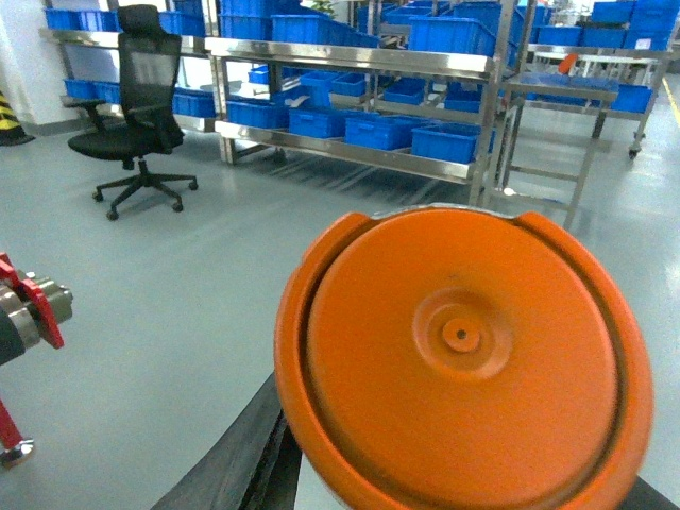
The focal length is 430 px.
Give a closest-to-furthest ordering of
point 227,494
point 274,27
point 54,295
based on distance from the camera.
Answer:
point 227,494, point 54,295, point 274,27

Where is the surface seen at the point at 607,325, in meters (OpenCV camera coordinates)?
(0.041, 0.010, 0.067)

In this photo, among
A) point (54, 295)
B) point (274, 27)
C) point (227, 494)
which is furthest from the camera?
point (274, 27)

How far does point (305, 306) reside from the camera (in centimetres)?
6.9

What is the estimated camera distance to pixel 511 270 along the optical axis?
0.225 feet

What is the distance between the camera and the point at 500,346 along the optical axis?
68mm

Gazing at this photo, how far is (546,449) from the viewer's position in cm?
6.5

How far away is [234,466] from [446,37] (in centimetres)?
238.7

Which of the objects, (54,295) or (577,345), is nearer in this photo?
(577,345)

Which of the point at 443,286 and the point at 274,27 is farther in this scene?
the point at 274,27

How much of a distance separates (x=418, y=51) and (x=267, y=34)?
3.366 feet

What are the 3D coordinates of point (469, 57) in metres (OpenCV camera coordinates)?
(0.586, -1.005, 2.058)

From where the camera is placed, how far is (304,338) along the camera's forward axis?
0.069 meters

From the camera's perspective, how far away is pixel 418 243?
6.8cm

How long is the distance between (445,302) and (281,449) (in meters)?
0.036

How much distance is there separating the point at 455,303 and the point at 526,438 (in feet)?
0.076

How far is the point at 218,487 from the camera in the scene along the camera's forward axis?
6.1cm

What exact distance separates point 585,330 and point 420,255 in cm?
2.8

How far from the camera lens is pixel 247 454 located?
6.6cm

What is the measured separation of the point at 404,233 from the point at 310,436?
0.035 metres

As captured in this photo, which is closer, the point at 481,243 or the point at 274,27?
the point at 481,243

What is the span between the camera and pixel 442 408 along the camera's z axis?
68 mm

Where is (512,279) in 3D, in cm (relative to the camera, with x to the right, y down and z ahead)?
(2.6, 0.2, 6.8)
